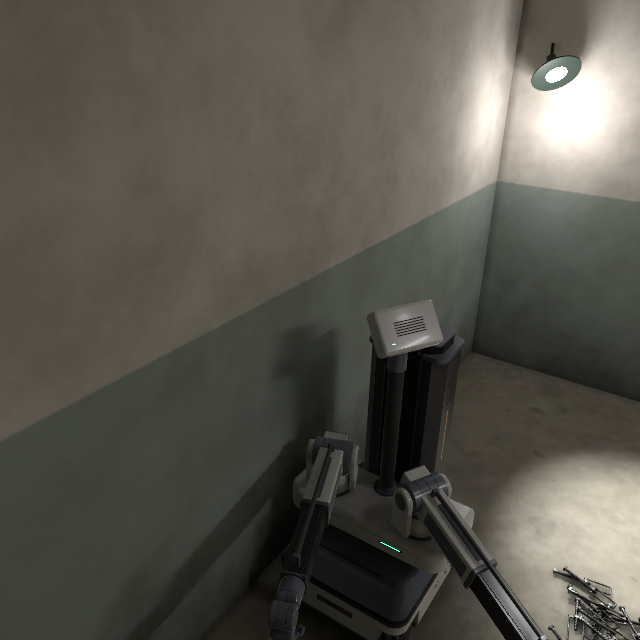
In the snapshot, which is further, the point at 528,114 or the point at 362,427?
the point at 528,114

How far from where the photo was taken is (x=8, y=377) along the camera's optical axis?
118.1 cm

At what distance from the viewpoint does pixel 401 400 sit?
1.961 metres

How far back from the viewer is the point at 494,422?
125.29 inches

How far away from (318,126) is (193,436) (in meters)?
0.988

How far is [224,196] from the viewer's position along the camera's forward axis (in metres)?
1.562

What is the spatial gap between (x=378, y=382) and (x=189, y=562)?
823 millimetres

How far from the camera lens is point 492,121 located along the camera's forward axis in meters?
3.094

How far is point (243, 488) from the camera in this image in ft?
6.592

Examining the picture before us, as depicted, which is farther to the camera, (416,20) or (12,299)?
(416,20)

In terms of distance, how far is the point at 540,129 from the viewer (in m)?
3.180

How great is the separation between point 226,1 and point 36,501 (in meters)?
1.201

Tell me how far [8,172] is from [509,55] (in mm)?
2707

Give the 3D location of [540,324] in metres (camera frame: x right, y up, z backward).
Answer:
(1.296, -0.026, -3.556)

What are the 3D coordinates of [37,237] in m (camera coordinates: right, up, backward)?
(-0.539, 0.157, -1.155)

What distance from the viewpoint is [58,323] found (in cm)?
124.4

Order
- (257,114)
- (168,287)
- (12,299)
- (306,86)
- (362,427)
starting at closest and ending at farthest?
(12,299) → (168,287) → (257,114) → (306,86) → (362,427)

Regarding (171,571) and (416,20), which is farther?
(416,20)

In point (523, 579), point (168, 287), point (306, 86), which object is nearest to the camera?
point (168, 287)

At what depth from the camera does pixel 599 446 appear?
9.897 feet

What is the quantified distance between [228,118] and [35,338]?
70.0cm

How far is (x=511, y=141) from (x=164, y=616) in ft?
9.204

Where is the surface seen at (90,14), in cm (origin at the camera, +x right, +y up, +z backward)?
(-42.8, 56.9, -112.7)
